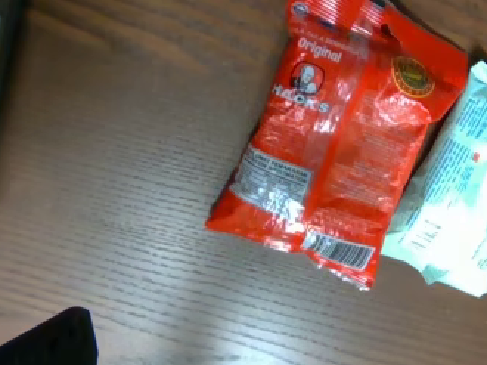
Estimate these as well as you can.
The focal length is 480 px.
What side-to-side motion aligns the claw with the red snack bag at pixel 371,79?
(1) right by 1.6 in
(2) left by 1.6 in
1
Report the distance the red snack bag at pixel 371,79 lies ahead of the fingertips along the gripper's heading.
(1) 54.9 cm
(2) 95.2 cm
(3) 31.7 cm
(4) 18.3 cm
4
